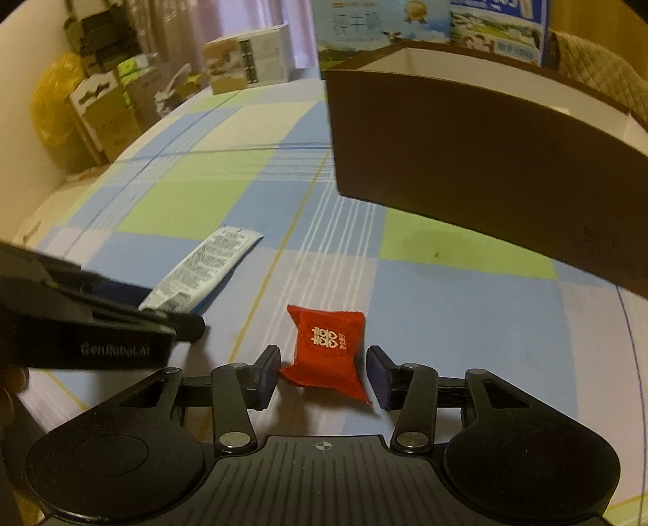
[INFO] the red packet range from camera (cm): 13
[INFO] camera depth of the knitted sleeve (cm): no knitted sleeve visible
